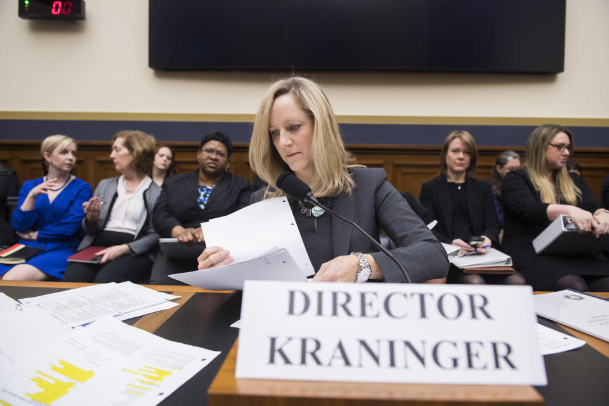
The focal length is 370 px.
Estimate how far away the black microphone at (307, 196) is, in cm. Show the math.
Edges: (279, 175), (411, 280)
Actual span across the view ≈ 41.1 cm
Apparent span = √((411 − 279)² + (280 − 175)²) = 169 px
Distance from the camera = focal length × actual span ÷ apparent span = 370 × 41.1 ÷ 169 = 90.0 cm
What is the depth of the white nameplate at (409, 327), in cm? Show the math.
Edges: (238, 333), (538, 337)
Actual span across the view ≈ 35.0 cm
Apparent span = √((538 − 238)² + (337 − 333)²) = 300 px
Distance from the camera = focal length × actual span ÷ apparent span = 370 × 35.0 ÷ 300 = 43.2 cm
